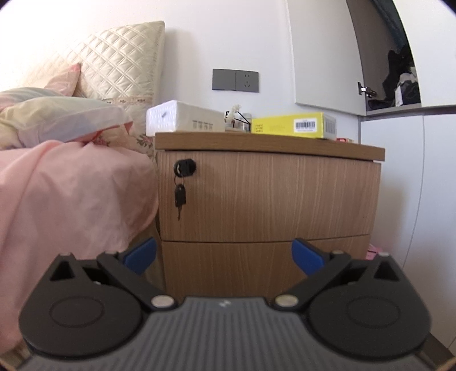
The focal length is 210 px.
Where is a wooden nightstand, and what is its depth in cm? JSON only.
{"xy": [257, 192], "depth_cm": 31.5}
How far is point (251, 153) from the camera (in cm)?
30.3
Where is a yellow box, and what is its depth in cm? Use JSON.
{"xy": [317, 124], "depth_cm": 28.7}
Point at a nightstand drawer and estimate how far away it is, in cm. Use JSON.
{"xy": [242, 196], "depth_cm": 31.5}
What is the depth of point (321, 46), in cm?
66.5
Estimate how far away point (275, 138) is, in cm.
29.3
